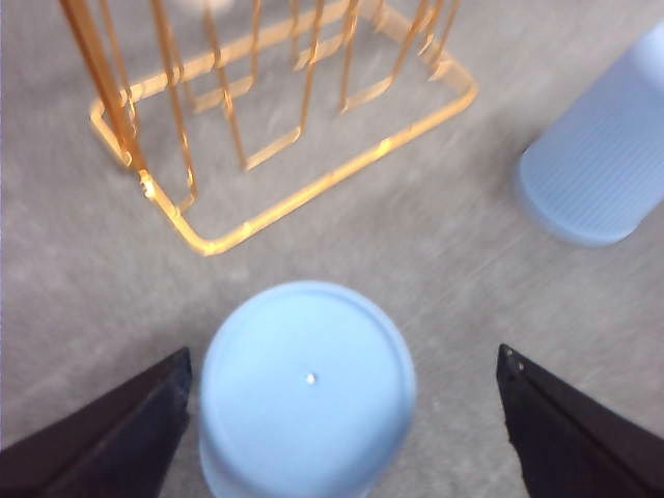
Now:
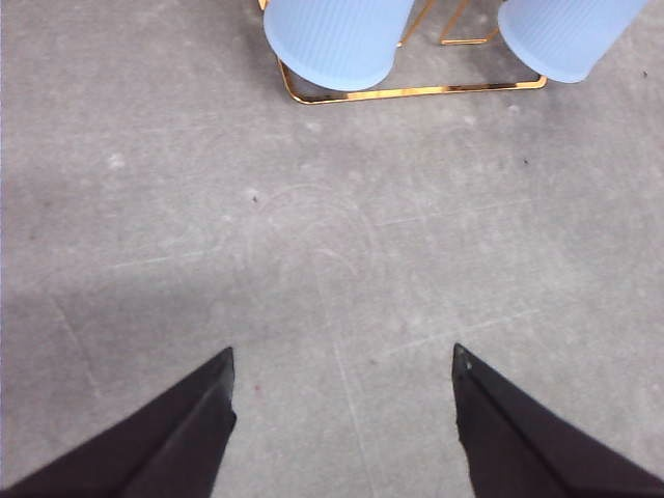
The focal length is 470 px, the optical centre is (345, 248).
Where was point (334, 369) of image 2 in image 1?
out of view
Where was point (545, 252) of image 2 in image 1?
[573, 289]
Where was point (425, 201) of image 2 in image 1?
[408, 298]
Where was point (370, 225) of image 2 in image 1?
hidden
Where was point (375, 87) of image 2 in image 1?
[292, 190]
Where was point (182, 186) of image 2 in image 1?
hidden
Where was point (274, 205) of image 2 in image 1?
hidden
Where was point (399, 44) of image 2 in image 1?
[299, 127]
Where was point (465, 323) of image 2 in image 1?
hidden
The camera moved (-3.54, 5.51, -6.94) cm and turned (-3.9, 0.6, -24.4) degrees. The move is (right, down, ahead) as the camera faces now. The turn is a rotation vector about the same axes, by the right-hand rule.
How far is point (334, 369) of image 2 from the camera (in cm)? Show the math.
In image 1: out of view, so can't triangulate
Depth ~ 27.5 cm
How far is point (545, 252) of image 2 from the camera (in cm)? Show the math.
In image 1: (573, 289)
Lens distortion: small
Without the rotation = (573, 289) rotated by (3.9, -0.6, 24.4) degrees = (535, 346)
Disparity in y = 346 - 252 = 94 px
Pixels from centre = 346 - 248 = 98 px
Depth = (focal length * move down - pixels from centre * move ahead) / disparity = (470 * 5.51 - 98 * (-6.94)) / 94 = (2589.7 - (-680.12)) / 94 = 3269.82 / 94 = 34.8 cm
